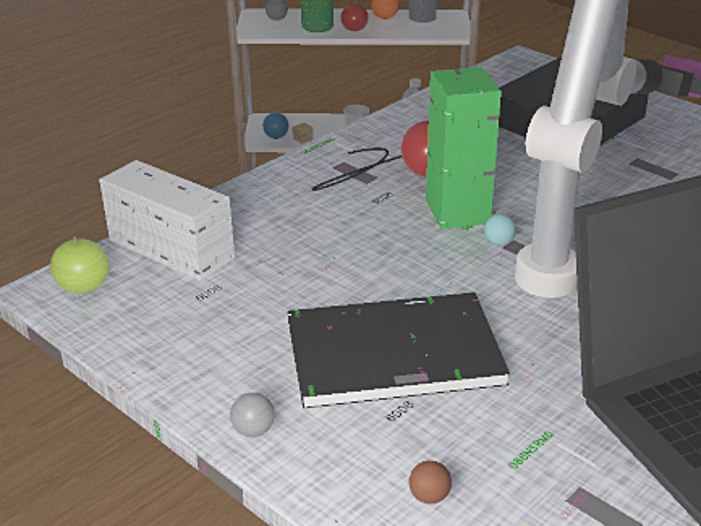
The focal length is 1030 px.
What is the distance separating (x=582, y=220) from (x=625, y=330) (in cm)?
13.8

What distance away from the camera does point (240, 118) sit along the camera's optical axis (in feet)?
8.722

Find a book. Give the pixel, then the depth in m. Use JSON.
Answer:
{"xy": [394, 350], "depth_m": 1.111}

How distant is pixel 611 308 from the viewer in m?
1.031

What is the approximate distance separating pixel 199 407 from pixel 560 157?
0.468 meters

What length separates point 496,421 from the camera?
3.410 feet

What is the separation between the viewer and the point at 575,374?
1098 millimetres

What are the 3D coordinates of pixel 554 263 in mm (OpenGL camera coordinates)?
(239, 0, -1201)

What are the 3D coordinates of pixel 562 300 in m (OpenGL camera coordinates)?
(0.251, -0.044, -1.211)

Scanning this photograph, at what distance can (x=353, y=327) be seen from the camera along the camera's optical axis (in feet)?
3.755

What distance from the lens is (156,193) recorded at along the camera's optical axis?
1.247m

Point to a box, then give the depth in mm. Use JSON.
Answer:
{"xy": [169, 219], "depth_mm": 1228}

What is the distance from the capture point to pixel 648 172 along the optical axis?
57.66 inches

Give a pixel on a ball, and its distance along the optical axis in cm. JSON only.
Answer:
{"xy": [429, 483], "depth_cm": 92.5}

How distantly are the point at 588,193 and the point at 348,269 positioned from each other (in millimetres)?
378

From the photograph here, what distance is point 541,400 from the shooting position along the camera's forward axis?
3.493 ft
